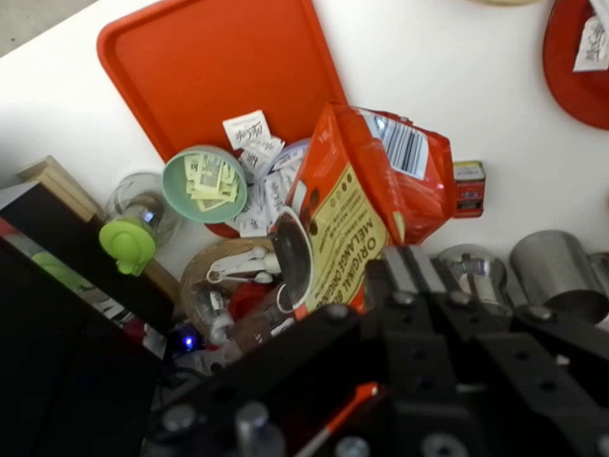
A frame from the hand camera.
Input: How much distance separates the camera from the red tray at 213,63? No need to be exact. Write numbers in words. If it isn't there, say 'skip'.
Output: five hundred ninety-nine millimetres
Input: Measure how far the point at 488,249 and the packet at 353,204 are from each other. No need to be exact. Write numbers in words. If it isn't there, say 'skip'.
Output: six hundred ten millimetres
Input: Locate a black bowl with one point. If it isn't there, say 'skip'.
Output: skip
